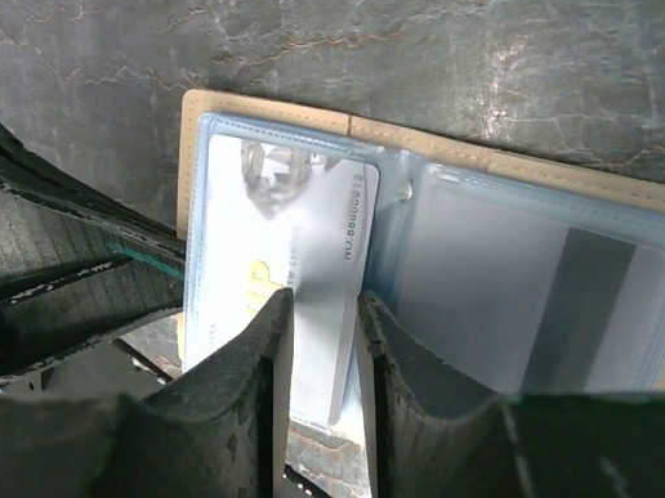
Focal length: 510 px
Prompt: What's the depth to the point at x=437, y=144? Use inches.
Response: 5 in

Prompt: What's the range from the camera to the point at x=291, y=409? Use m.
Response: 0.16 m

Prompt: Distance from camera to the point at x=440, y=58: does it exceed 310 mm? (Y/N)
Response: N

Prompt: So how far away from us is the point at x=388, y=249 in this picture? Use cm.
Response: 14 cm

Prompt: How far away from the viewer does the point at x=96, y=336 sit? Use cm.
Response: 17 cm

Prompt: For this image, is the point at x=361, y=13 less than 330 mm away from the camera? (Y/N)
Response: Y

